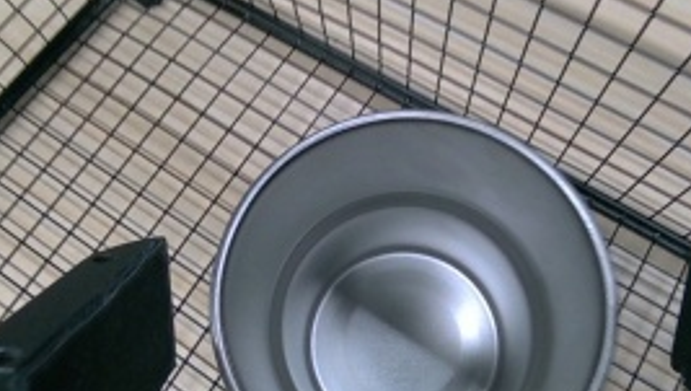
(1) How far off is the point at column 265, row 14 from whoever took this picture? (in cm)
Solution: 23.7
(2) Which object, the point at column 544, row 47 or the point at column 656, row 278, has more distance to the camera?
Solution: point at column 544, row 47
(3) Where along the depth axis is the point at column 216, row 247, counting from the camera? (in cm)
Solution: 21.0
